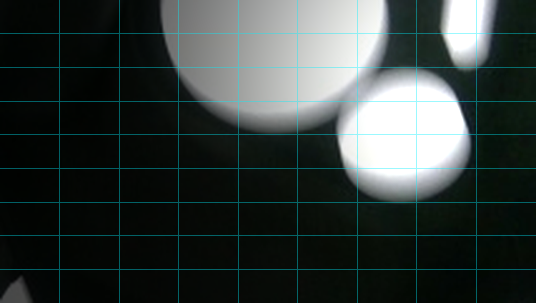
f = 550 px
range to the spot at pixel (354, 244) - 80 millimetres.
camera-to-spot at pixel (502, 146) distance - 76 millimetres.
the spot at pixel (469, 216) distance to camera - 80 millimetres.
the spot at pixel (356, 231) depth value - 80 millimetres.
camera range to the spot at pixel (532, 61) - 72 millimetres.
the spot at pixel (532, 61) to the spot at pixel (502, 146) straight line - 11 millimetres.
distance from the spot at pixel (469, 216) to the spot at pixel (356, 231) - 16 millimetres.
